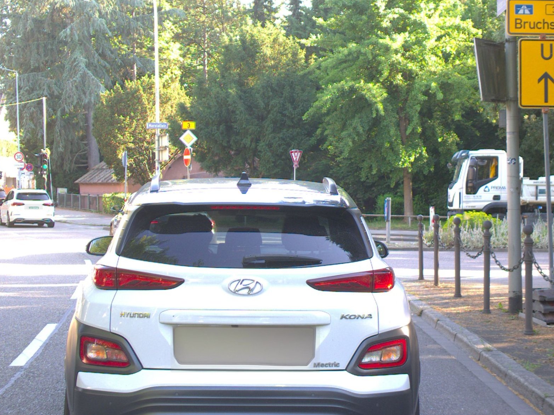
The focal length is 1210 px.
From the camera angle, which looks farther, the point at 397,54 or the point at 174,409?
the point at 397,54

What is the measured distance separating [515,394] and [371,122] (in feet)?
131

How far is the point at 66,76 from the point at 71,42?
2.43 metres

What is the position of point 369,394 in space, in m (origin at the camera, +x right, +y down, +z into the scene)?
(0.42, 0.85, 5.53)

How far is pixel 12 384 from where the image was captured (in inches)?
360

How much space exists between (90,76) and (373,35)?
28.3 metres

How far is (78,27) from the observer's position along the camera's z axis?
72147 millimetres

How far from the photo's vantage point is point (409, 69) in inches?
1995

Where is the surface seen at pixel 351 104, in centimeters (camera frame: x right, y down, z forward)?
(302, -415, 4926)

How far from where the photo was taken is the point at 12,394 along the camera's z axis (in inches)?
341

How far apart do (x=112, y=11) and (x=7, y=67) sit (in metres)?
8.45

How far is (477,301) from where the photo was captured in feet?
50.4

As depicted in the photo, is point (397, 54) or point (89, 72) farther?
point (89, 72)

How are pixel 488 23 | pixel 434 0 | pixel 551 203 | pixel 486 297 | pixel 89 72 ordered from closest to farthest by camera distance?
pixel 486 297, pixel 551 203, pixel 434 0, pixel 488 23, pixel 89 72

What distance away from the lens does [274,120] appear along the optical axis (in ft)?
168

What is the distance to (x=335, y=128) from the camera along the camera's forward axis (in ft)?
167

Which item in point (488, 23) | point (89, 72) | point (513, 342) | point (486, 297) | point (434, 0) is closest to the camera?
point (513, 342)

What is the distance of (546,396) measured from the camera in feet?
27.8

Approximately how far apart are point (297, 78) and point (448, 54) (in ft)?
21.2

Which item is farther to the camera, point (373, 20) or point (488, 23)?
point (488, 23)

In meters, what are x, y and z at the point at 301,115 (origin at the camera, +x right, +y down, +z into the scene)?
(1.03, -3.83, 50.66)

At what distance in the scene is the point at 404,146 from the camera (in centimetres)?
4925

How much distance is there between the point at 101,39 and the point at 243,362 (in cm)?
7489
